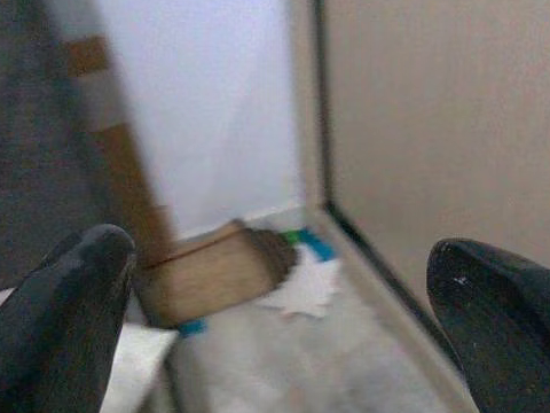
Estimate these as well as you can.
| the spot at pixel (228, 298) distance from lens | 102.2 centimetres. |
| the spot at pixel (474, 36) distance from lens | 54.1 centimetres. |
| the spot at pixel (132, 137) vs the spot at pixel (46, 368) farther | The spot at pixel (132, 137). |
| the spot at pixel (527, 78) to the spot at pixel (448, 272) depth separation | 39.7 centimetres. |
| the spot at pixel (122, 54) range from camera | 90.0 centimetres. |
